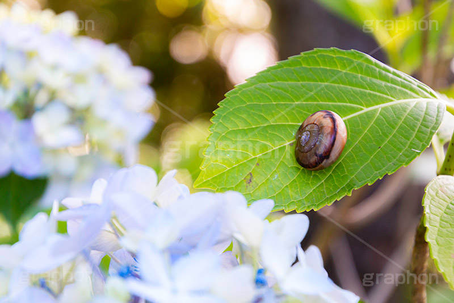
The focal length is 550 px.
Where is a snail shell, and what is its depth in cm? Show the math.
Pixel: (320, 140)
Edge pixels: (306, 167), (335, 112)
Apparent span = sqrt((335 - 306)^2 + (167 - 112)^2) = 62 px
True span: about 2.3 cm
Depth = focal length * true span / apparent span = 550 * 2.3 / 62 = 20.4 cm
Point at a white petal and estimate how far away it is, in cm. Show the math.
Pixel: (134, 181)
Edge pixels: (108, 182), (157, 180)
Apparent span = sqrt((157 - 108)^2 + (182 - 180)^2) = 49 px
True span: about 1.5 cm
Depth = focal length * true span / apparent span = 550 * 1.5 / 49 = 16.8 cm
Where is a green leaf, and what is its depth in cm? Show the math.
Pixel: (304, 92)
Edge pixels: (205, 156), (440, 101)
Apparent span = sqrt((440 - 205)^2 + (156 - 101)^2) = 241 px
True span: about 8.8 cm
Depth = focal length * true span / apparent span = 550 * 8.8 / 241 = 20.1 cm
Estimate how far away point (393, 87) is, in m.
0.203
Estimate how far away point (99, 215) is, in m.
0.150
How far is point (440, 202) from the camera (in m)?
0.187
